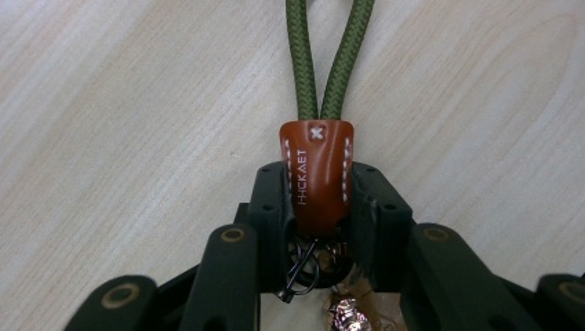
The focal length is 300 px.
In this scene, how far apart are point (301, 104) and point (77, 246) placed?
0.330ft

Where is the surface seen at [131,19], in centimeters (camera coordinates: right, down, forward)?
(-6.1, -5.6, 11.3)

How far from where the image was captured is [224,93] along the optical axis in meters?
0.11

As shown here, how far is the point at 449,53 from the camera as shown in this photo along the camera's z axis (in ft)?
0.36

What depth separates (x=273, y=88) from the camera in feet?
0.36

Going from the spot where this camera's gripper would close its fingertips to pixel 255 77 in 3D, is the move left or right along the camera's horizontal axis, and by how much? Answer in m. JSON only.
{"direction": "left", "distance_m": 0.023}

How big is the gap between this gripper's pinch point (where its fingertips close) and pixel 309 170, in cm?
2.7

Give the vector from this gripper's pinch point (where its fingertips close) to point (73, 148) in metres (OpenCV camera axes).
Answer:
(-0.093, -0.014, 0.000)

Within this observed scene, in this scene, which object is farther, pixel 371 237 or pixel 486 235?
pixel 486 235

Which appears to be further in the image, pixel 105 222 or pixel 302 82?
pixel 105 222

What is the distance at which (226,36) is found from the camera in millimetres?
112

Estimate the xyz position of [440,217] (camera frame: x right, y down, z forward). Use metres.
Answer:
(0.054, 0.019, 0.110)

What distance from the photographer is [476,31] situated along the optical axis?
0.11 meters

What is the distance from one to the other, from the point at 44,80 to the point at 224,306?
4.70 inches

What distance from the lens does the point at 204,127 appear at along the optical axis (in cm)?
11.2

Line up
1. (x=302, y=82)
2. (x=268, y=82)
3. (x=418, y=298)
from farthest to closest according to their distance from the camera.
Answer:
1. (x=268, y=82)
2. (x=302, y=82)
3. (x=418, y=298)

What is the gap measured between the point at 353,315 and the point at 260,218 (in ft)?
0.15

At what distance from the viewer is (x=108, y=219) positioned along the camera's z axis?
0.371 feet

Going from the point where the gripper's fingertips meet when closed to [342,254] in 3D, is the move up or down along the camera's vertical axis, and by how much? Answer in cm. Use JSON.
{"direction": "down", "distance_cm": 1.9}

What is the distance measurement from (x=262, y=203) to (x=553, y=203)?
0.11m

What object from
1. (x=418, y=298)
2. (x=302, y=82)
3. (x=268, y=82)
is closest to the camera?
(x=418, y=298)

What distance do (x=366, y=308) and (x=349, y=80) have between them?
0.250ft

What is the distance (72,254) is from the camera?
113 mm

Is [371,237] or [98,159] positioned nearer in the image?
[371,237]

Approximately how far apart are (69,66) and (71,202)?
52 mm

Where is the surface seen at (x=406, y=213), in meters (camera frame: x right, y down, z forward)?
(0.027, 0.011, 0.071)

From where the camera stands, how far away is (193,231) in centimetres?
11.2
